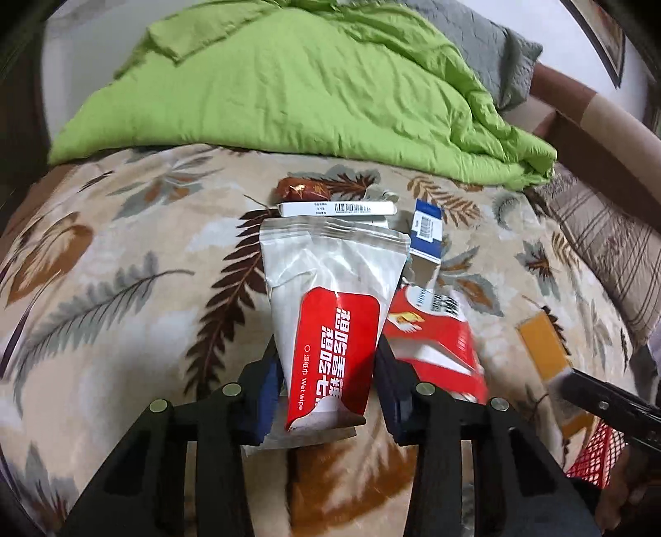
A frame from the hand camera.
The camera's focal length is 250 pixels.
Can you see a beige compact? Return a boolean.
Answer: False
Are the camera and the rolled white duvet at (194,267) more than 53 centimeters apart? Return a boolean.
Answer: Not found.
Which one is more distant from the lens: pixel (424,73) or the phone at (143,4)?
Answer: Not in the image.
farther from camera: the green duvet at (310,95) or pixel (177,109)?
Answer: The green duvet at (310,95).
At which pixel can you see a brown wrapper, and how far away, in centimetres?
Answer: (300,190), 27 centimeters
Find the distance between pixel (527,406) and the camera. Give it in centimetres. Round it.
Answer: Roughly 16 centimeters.
